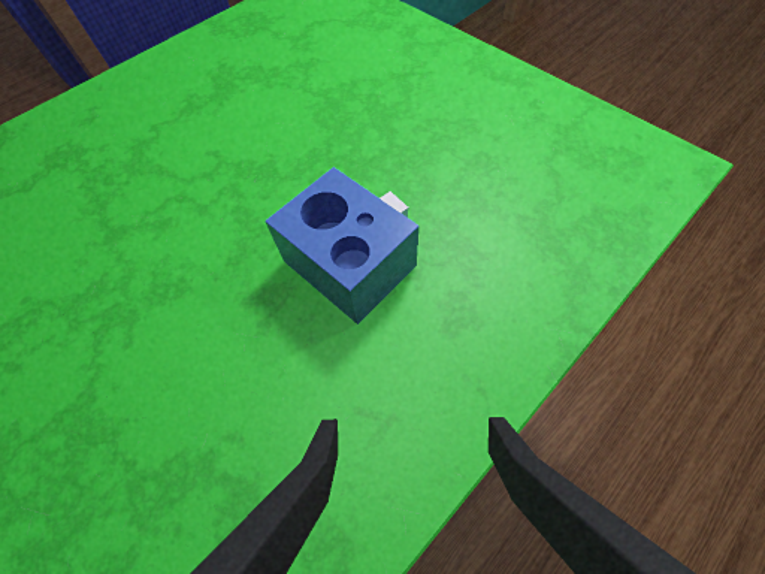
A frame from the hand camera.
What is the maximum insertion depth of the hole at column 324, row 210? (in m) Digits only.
0.04
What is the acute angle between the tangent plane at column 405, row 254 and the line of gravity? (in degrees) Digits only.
0
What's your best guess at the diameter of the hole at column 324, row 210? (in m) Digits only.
0.04
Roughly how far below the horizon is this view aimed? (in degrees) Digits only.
61
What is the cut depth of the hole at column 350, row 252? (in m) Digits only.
0.02
